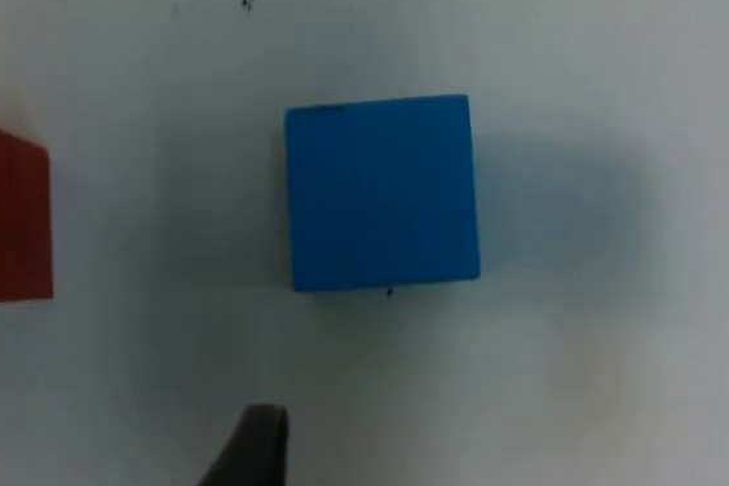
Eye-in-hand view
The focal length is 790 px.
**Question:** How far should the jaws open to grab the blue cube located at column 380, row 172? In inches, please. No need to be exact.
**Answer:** Around 2in.

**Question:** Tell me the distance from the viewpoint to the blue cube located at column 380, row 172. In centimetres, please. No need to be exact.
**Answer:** Around 21cm.

